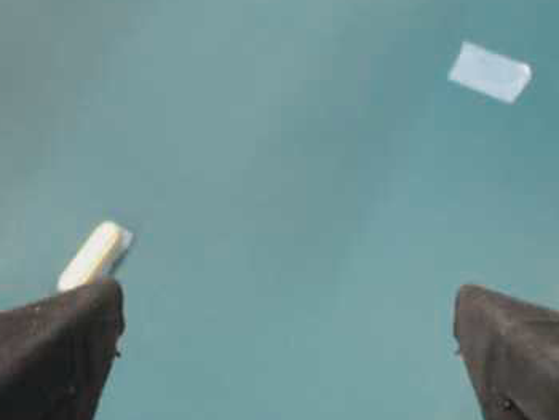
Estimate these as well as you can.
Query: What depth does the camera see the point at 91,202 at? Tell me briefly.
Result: The point at 91,202 sits 32.4 cm from the camera.
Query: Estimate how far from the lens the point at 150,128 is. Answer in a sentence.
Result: The z-distance from the camera to the point at 150,128 is 33.8 cm.
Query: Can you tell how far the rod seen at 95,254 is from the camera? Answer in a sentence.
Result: The distance from the camera to the rod seen at 95,254 comes out to 31.0 cm.
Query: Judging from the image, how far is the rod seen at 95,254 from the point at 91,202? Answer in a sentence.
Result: The point at 91,202 lies at a distance from the rod seen at 95,254 of about 2.1 cm.
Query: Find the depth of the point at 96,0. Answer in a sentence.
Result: From the look of it, the point at 96,0 is 35.3 cm from the camera.
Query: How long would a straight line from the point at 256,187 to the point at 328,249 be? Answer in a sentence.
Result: Going straight from the point at 256,187 to the point at 328,249 covers 3.1 cm.
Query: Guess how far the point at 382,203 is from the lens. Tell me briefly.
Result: The point at 382,203 sits 34.6 cm from the camera.
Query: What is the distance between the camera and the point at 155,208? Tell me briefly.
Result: The point at 155,208 sits 32.7 cm from the camera.
